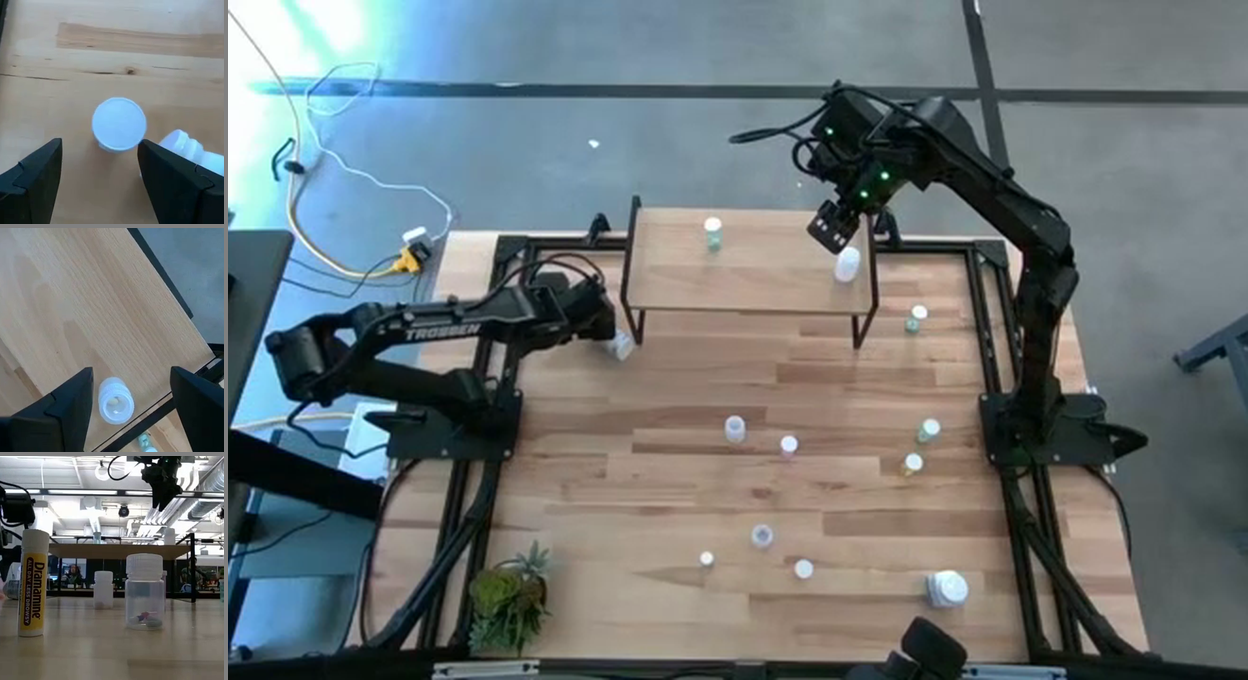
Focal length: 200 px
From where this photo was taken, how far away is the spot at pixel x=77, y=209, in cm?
about 14.5 cm

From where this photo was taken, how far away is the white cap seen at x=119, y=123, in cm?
about 9.8 cm

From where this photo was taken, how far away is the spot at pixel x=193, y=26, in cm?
about 18.3 cm

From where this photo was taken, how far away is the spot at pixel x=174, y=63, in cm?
about 17.4 cm

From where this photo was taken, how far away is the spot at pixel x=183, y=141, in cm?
about 12.1 cm

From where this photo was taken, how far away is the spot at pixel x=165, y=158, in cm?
about 8.3 cm

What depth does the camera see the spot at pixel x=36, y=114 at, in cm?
about 15.7 cm

